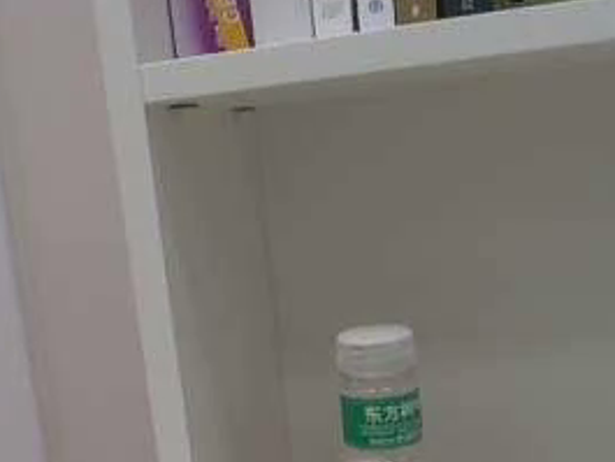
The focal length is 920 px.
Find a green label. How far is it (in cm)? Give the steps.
Location: (374, 421)
Edges: (344, 424), (421, 418)
Size in the image = sqrt((421 - 344)**2 + (424 - 418)**2) = 77 px
Physical size ~ 3.8 cm
Distance from the camera = focal length * physical size / size in the image = 920 * 3.8 / 77 = 45.4 cm
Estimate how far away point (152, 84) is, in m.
0.43
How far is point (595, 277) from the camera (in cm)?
62.5
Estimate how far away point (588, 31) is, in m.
0.38
